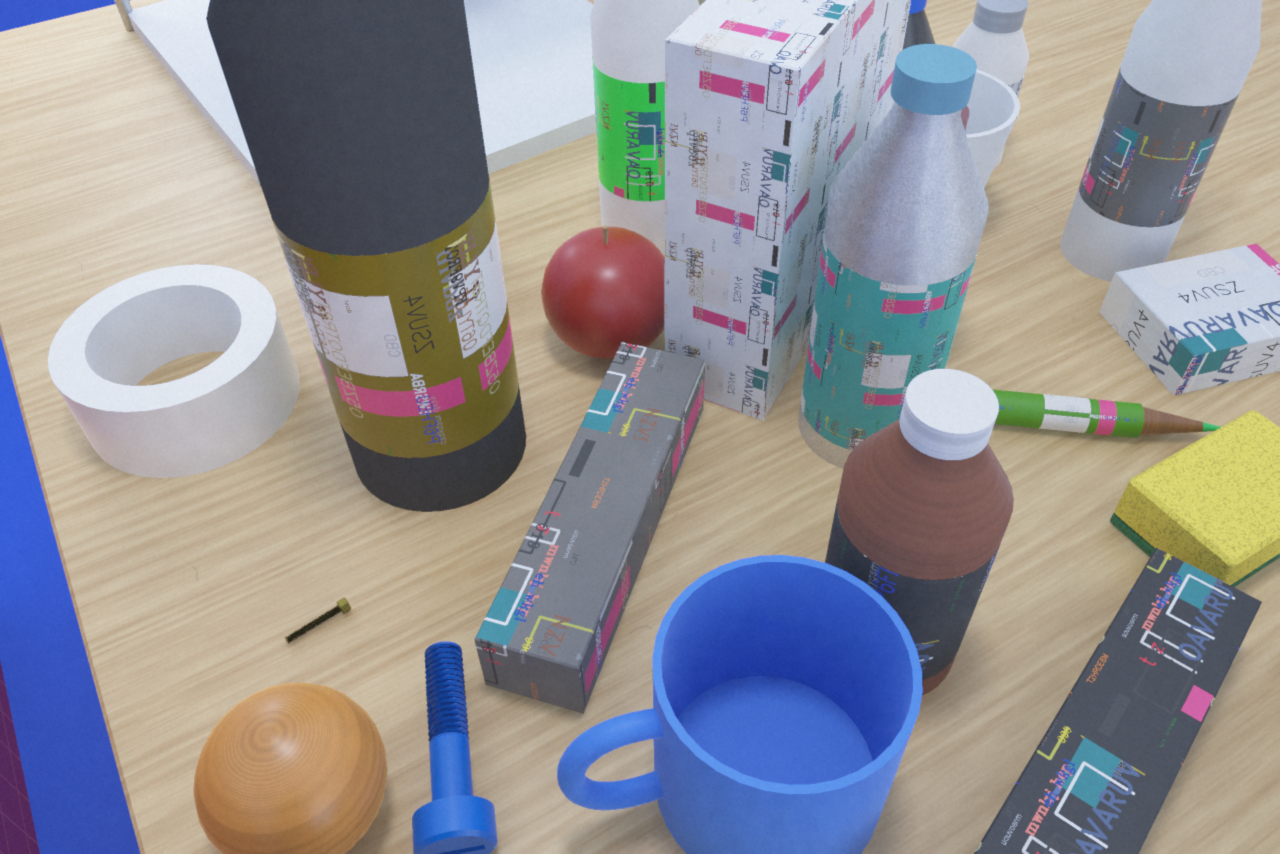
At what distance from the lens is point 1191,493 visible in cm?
46.3

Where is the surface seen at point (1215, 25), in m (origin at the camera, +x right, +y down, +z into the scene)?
(0.279, -0.194, 0.503)

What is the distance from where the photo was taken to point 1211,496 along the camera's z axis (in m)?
0.462

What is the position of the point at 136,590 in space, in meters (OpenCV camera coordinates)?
(-0.230, 0.075, 0.475)

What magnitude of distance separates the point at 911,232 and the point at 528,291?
26.8 centimetres

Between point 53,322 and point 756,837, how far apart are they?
0.500 meters

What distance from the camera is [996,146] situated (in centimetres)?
58.4

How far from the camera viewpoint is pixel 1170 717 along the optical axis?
386mm

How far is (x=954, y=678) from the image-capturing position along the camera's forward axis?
438 mm

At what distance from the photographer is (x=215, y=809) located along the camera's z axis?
35.0 cm

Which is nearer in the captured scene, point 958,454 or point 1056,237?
point 958,454

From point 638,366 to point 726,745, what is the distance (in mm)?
190

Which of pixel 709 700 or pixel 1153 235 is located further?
pixel 1153 235

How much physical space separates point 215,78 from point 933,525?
65.1 centimetres

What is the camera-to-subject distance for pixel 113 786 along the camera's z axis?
1.082 metres

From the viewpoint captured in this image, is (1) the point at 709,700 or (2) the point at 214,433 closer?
(1) the point at 709,700

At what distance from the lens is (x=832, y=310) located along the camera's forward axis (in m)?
0.459
